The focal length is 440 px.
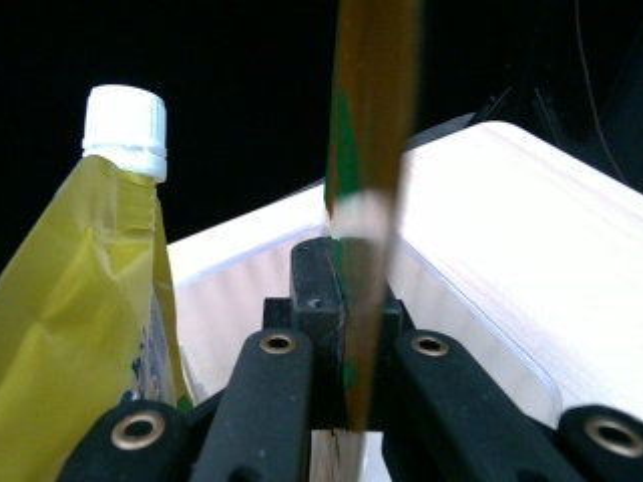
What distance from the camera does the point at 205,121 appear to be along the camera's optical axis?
0.753 m

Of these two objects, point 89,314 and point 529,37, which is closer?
point 89,314

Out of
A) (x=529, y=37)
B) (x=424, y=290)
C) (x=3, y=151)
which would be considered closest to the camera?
(x=424, y=290)

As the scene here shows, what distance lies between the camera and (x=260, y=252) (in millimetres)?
219

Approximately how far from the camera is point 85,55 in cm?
60.1

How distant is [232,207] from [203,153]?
0.470 feet

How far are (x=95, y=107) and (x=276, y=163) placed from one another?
0.787 m

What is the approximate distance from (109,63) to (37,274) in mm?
676

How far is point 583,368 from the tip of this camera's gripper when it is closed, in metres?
0.216

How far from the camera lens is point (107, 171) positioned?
0.088 meters

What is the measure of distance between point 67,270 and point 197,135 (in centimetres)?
73.6

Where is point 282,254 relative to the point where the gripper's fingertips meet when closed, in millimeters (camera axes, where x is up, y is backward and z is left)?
(0, -115, 20)

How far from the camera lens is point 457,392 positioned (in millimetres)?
61

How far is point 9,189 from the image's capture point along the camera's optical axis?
0.663m

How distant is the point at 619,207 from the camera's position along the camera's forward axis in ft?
1.138

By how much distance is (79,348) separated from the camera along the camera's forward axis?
0.065m

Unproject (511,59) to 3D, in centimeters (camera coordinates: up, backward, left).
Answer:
(46.5, -115.5, -48.3)

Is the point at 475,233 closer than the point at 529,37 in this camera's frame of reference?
Yes

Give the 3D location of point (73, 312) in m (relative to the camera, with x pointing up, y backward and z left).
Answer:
(-0.013, -0.074, 0.044)

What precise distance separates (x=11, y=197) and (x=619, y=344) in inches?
31.58

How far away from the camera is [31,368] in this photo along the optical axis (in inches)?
2.50

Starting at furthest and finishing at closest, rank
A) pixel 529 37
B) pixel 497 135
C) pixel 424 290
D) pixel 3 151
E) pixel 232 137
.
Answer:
pixel 529 37
pixel 232 137
pixel 3 151
pixel 497 135
pixel 424 290

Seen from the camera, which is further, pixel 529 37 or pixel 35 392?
pixel 529 37

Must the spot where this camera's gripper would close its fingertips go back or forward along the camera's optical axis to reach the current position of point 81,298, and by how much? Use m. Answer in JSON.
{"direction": "back", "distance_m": 0.036}

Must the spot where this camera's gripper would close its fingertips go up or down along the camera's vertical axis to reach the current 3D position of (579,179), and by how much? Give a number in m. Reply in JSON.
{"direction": "up", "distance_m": 0.057}

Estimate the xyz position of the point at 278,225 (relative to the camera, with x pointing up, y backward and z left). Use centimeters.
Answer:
(1.2, -35.9, 3.6)

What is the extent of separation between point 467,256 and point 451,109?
934 millimetres
